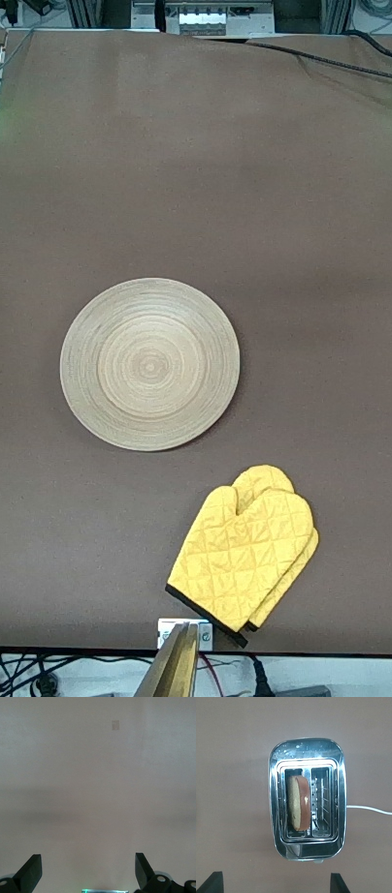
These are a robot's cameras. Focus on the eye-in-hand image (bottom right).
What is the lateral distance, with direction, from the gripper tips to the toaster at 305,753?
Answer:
right 4.2 cm
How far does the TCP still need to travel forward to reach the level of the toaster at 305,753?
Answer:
approximately 20.6 cm
